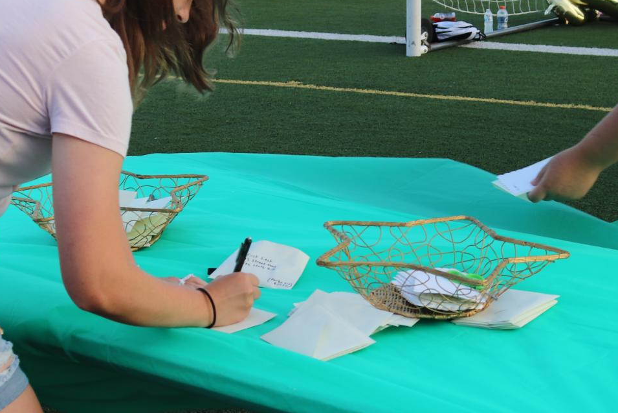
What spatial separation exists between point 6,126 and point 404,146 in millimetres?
4204

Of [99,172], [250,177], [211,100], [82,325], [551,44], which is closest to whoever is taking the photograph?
[99,172]

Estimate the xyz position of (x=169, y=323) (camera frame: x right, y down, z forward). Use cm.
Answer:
(-19, 16, 148)

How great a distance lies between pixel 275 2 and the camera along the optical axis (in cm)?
1123

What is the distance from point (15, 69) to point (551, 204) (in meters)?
1.17

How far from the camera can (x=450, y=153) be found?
531 cm

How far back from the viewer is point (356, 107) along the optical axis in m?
6.37

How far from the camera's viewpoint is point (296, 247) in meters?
1.95

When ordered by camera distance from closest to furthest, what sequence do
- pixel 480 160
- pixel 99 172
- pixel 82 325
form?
pixel 99 172 → pixel 82 325 → pixel 480 160

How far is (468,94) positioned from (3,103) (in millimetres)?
5495

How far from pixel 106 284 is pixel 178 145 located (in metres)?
4.39

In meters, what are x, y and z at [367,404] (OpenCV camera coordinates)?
(0.07, 0.25, 1.34)

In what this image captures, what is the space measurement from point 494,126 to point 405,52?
250 cm

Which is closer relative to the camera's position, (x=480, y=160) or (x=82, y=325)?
(x=82, y=325)

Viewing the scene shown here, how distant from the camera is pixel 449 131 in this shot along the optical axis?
5.76 metres

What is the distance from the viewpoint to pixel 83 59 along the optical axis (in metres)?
1.33

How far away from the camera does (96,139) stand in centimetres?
132

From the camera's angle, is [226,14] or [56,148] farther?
[226,14]

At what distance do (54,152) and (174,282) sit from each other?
0.34 m

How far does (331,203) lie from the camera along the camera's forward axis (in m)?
2.26

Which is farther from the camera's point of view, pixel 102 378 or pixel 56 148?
pixel 102 378

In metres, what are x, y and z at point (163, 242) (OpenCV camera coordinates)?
(-0.28, 0.07, 2.06)

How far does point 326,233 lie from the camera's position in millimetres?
2059
